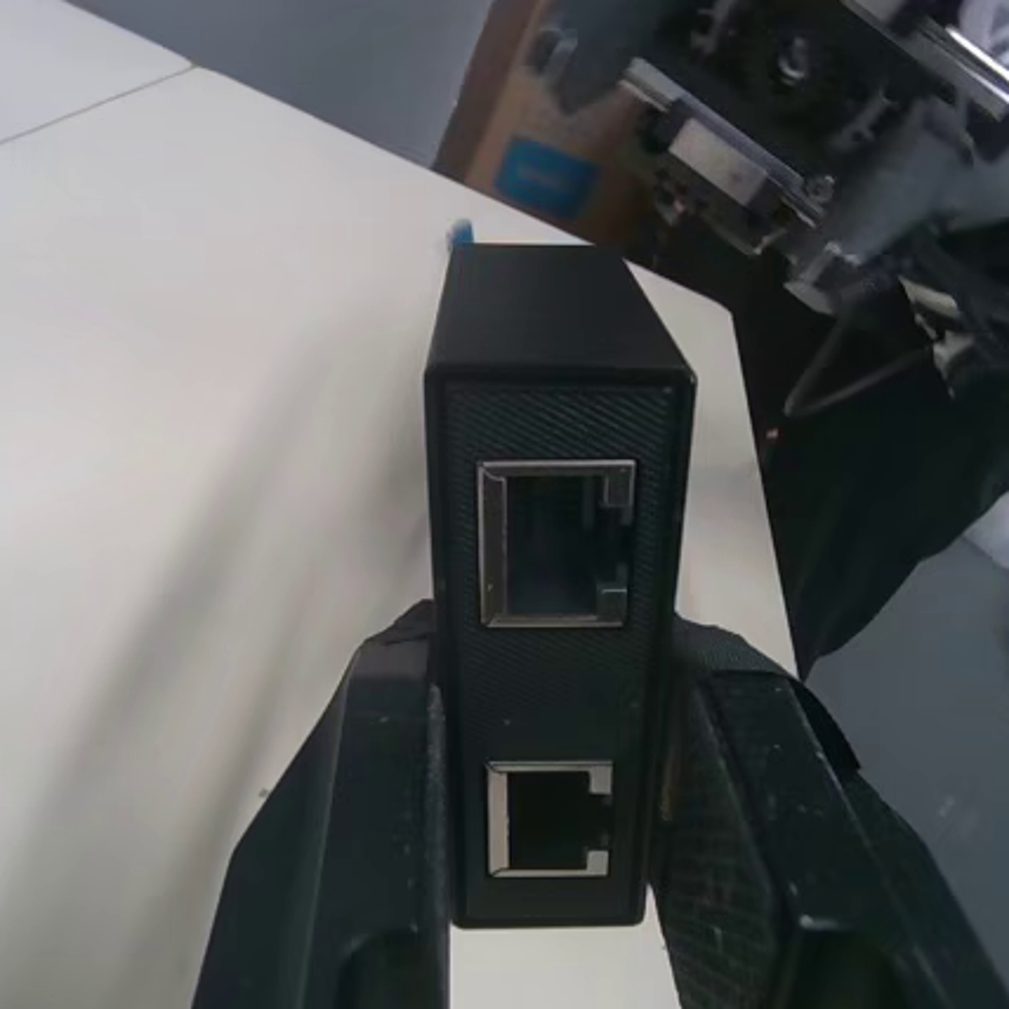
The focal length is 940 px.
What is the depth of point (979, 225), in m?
0.304
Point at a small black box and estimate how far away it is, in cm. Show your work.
Location: (562, 385)
Edge pixels: (434, 585), (675, 585)
Span in the image = 675 - 434 = 241 px
Physical span ≈ 2.0 cm
Depth = focal length × physical span / span in the image = 940 × 2.0 / 241 = 7.8 cm
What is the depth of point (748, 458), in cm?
51.7
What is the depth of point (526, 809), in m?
0.085
